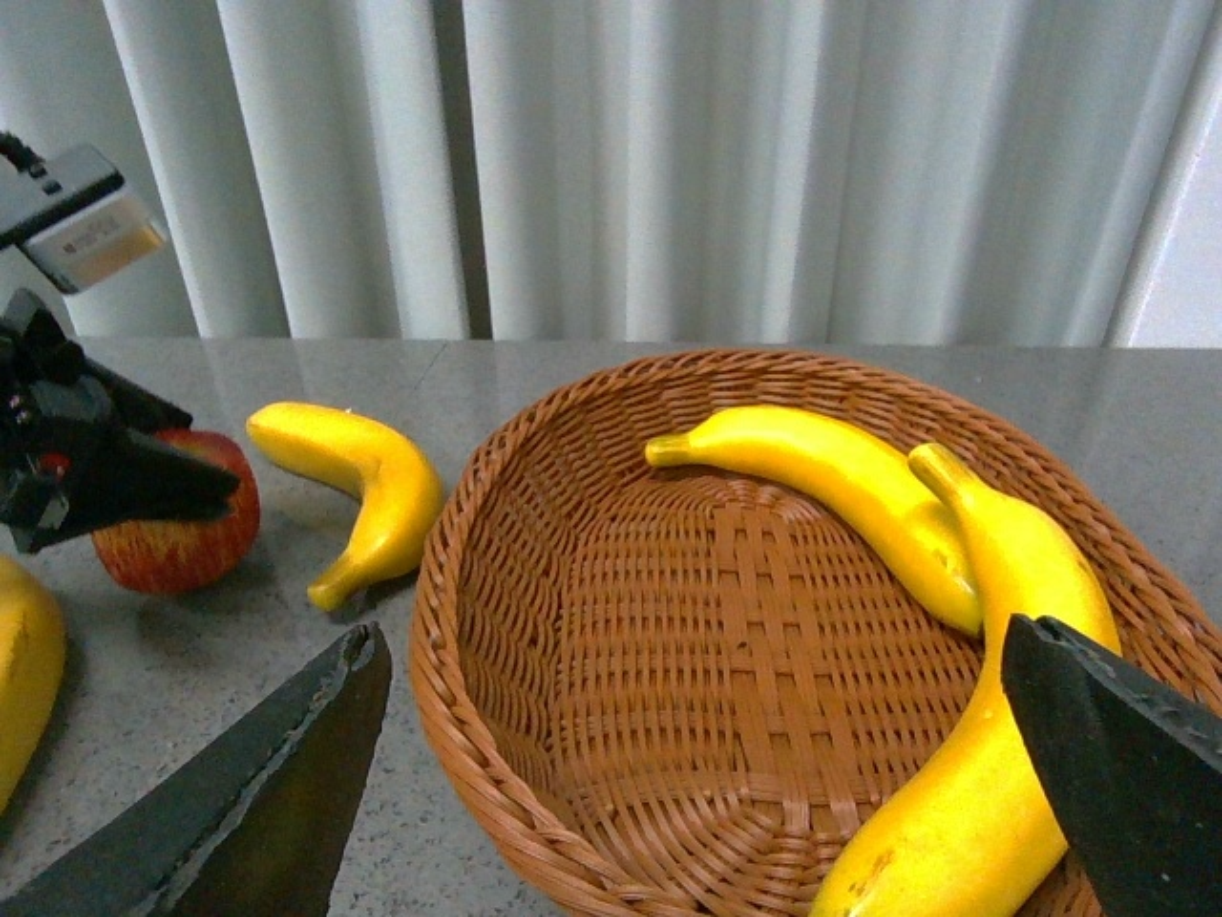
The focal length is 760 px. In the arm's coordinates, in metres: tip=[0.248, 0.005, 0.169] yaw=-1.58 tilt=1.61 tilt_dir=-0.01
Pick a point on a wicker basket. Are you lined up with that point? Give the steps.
Wicker basket: at (676, 679)
Spot straight below the gripper: below the picture
Offset right in the picture ~ 0.012 m
Offset up in the picture ~ 0.141 m
Picture right, in the arm's axes = (cos(yaw), sin(yaw)) = (cos(-1.58), sin(-1.58)) = (-0.009, -1.000)
Picture up, in the arm's axes = (-sin(yaw), cos(yaw)) = (1.000, -0.009)
Move = offset right * picture right + offset up * picture up = 0.012 * (-0.009, -1.000) + 0.141 * (1.000, -0.009) = (0.141, -0.013) m
Target = tip + move = (0.248, 0.005) + (0.141, -0.013) = (0.389, -0.008) m
Distance to move = sqrt(0.141**2 + (-0.013)**2) = 0.142 m
Lined up (within 0.02 m)? 0.142 >= 0.02, so no
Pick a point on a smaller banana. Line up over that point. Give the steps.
Smaller banana: at (31, 621)
Spot straight below the gripper: below the picture
Offset right in the picture ~ -0.232 m
Offset up in the picture ~ 0.146 m
Picture right, in the arm's axes = (cos(yaw), sin(yaw)) = (cos(-1.58), sin(-1.58)) = (-0.009, -1.000)
Picture up, in the arm's axes = (-sin(yaw), cos(yaw)) = (1.000, -0.009)
Move = offset right * picture right + offset up * picture up = -0.232 * (-0.009, -1.000) + 0.146 * (1.000, -0.009) = (0.148, 0.231) m
Target = tip + move = (0.248, 0.005) + (0.148, 0.231) = (0.396, 0.236) m
Distance to move = sqrt(0.148**2 + 0.231**2) = 0.274 m
Lined up to begin with (within 0.02 m)? 0.274 >= 0.02, so no
